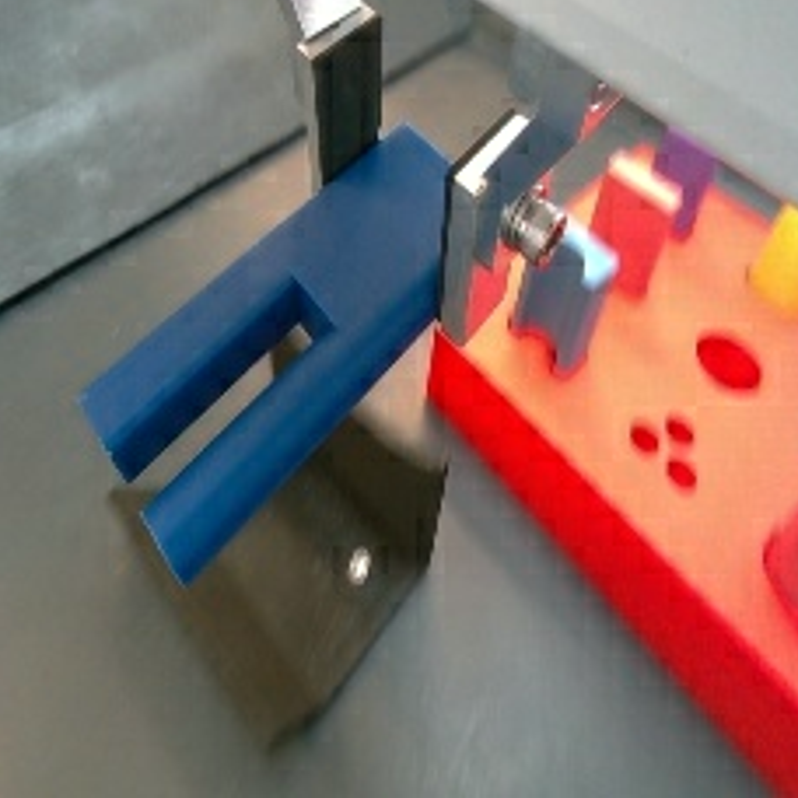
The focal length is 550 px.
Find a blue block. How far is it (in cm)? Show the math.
Position in the image: (561, 302)
Opposite edges: (521, 282), (600, 310)
Span in the image = √((600 - 521)² + (310 - 282)²) = 84 px
Actual span ≈ 4.2 cm
Distance from the camera = focal length × actual span / span in the image = 550 × 4.2 / 84 = 27.5 cm
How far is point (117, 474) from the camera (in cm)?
30.6
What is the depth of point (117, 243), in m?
0.406
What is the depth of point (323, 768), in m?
0.236
